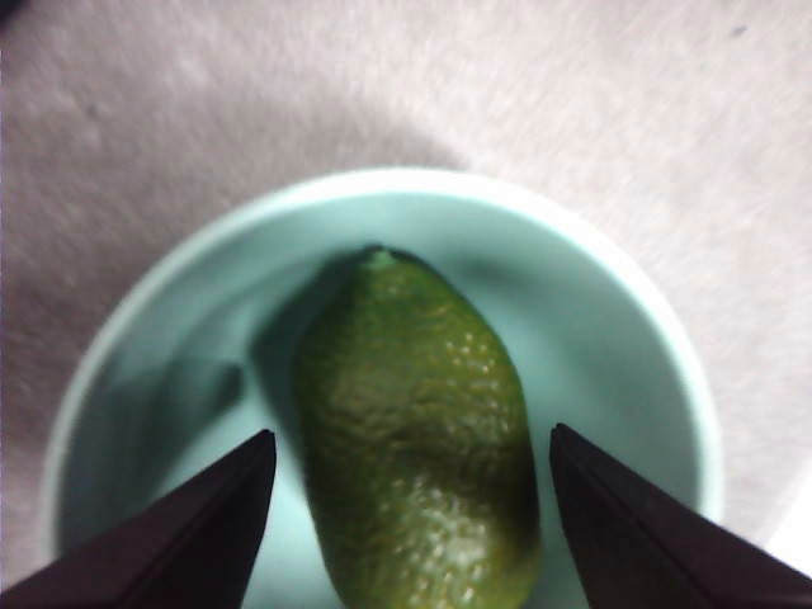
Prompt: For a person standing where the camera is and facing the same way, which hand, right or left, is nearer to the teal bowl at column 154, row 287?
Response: Left.

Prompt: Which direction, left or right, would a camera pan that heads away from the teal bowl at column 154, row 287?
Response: Right.

